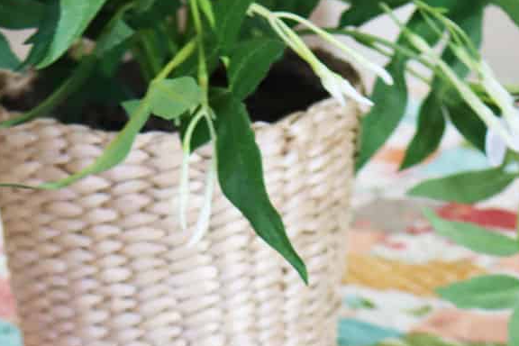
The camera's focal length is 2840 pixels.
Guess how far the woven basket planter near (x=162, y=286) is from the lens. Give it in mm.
1063mm.

